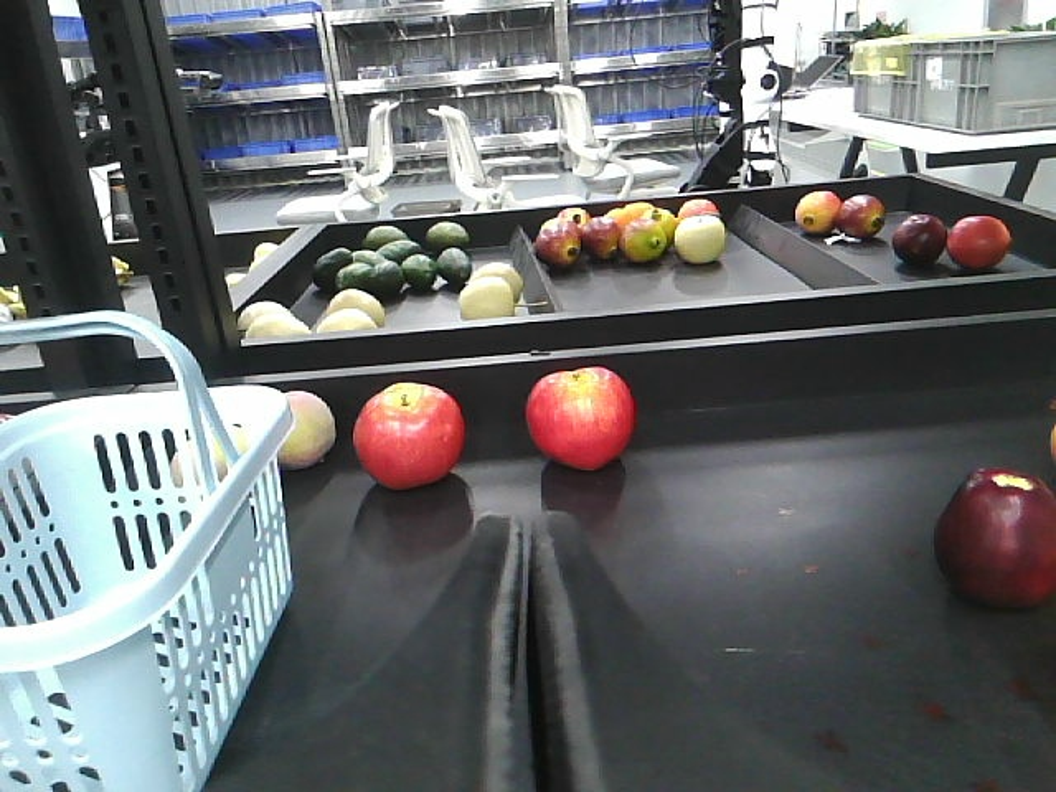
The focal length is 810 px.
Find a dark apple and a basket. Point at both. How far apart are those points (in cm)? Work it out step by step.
Dark apple: at (995, 528), depth ~ 49.3 cm
Basket: at (144, 584), depth ~ 35.2 cm
Difference in the image plane ~ 44.6 cm
Depth difference = 49.3 - 35.2 = 14.1 cm
Straight-line distance = sqrt(difference in the image plane**2 + depth difference**2) = sqrt(44.6**2 + 14.1**2) = 46.8 cm
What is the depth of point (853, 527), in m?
0.62
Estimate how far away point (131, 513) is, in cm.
59.8
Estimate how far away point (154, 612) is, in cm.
35.3
